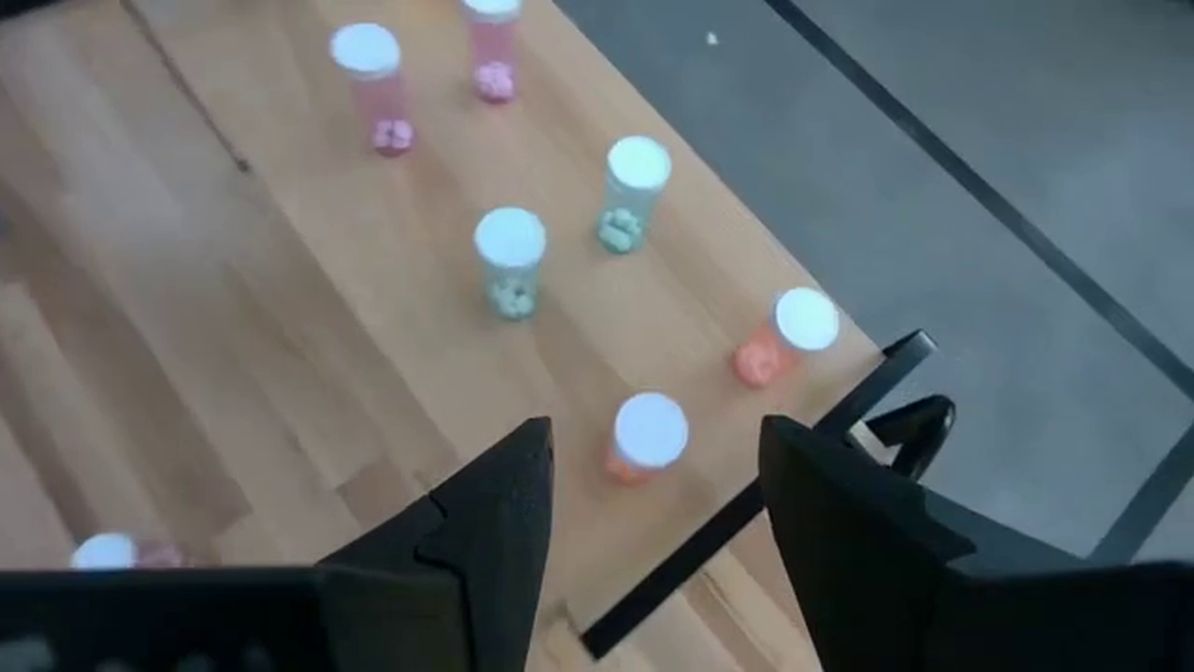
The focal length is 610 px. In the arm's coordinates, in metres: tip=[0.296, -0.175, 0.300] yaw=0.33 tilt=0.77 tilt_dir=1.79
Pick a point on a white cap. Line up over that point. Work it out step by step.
White cap: pixel (648, 422)
Where the gripper would land: (593, 526)
Error right in the picture ~ 0.014 m
Error up in the picture ~ 0.030 m
Picture right, in the arm's axes = (cos(yaw), sin(yaw)) = (cos(0.33), sin(0.33)) = (0.946, 0.324)
Picture up, in the arm's axes = (-sin(yaw), cos(yaw)) = (-0.324, 0.946)
Move = error right * picture right + error up * picture up = 0.014 * (0.946, 0.324) + 0.030 * (-0.324, 0.946) = (0.004, 0.033) m
New position = tip + move = (0.296, -0.175) + (0.004, 0.033) = (0.300, -0.142) m
Distance to move = sqrt(0.004**2 + 0.033**2) = 0.033 m
Lined up already (within 0.02 m)? 0.033 >= 0.02, so no
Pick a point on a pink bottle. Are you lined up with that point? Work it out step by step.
Pink bottle: pixel (366, 55)
Where the gripper would land: (593, 526)
Error right in the picture ~ -0.106 m
Error up in the picture ~ 0.184 m
Picture right, in the arm's axes = (cos(yaw), sin(yaw)) = (cos(0.33), sin(0.33)) = (0.946, 0.324)
Picture up, in the arm's axes = (-sin(yaw), cos(yaw)) = (-0.324, 0.946)
Move = error right * picture right + error up * picture up = -0.106 * (0.946, 0.324) + 0.184 * (-0.324, 0.946) = (-0.160, 0.140) m
New position = tip + move = (0.296, -0.175) + (-0.160, 0.140) = (0.136, -0.035) m
Distance to move = sqrt((-0.160)**2 + 0.140**2) = 0.213 m
Lined up (within 0.02 m)? 0.213 >= 0.02, so no
